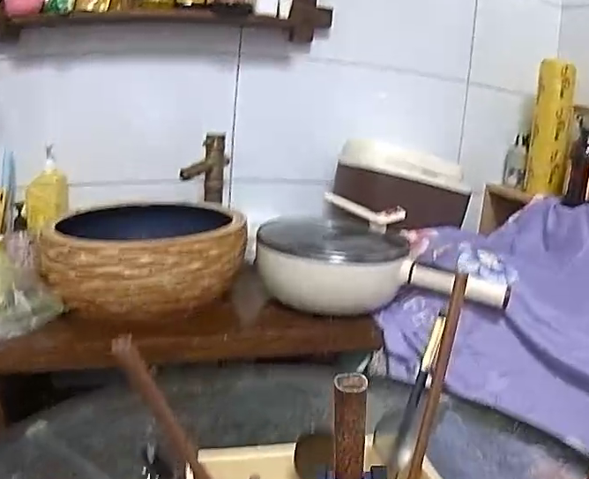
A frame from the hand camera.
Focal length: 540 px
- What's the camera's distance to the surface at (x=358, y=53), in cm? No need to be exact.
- I'd say 126 cm.
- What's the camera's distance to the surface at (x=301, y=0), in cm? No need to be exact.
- I'd say 116 cm.
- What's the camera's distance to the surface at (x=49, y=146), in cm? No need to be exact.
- I'd say 109 cm.
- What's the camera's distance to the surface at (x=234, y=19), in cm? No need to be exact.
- I'd say 110 cm.
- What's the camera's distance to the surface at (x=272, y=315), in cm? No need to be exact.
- I'd say 94 cm.
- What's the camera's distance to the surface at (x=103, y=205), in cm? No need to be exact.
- I'd say 110 cm.
